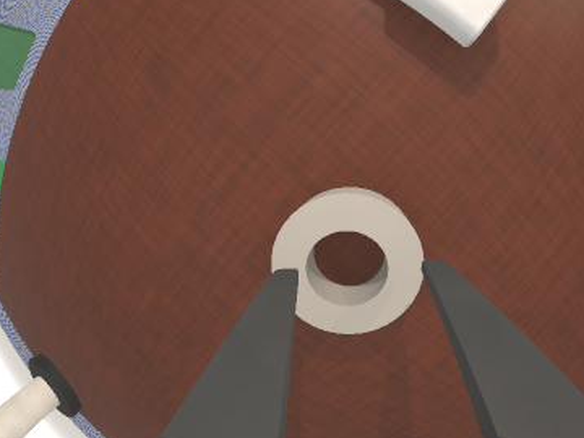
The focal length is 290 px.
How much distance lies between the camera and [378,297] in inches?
4.35

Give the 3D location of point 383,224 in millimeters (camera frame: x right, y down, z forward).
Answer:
(33, 2, 104)

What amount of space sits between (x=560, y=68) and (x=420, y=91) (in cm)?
7.9

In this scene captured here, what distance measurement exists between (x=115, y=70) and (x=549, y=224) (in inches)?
9.86

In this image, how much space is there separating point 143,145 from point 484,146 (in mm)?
168

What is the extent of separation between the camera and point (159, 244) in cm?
15.3

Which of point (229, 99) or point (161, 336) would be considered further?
point (161, 336)

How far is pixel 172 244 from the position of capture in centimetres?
15.1

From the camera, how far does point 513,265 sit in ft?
0.366

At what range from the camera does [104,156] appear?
0.152m

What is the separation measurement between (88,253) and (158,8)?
0.163 metres

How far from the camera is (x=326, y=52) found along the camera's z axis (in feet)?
0.366

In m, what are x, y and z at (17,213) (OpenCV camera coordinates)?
(-0.268, 0.004, 0.199)

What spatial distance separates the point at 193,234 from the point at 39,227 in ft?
0.564

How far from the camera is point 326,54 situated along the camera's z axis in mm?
112

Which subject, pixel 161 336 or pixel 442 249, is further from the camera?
pixel 161 336

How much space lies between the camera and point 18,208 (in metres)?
0.196

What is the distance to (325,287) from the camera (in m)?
0.125

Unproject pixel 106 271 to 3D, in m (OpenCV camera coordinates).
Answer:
(-0.126, 0.038, 0.172)

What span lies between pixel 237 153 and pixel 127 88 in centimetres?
8.3
